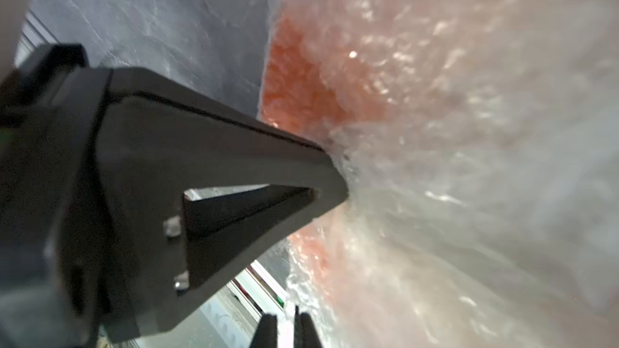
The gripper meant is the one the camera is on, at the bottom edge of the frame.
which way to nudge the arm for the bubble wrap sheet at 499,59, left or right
right
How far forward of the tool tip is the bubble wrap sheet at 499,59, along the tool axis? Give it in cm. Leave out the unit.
0.6
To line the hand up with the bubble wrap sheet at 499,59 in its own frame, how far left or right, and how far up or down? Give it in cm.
right by 4.6, up by 7.5
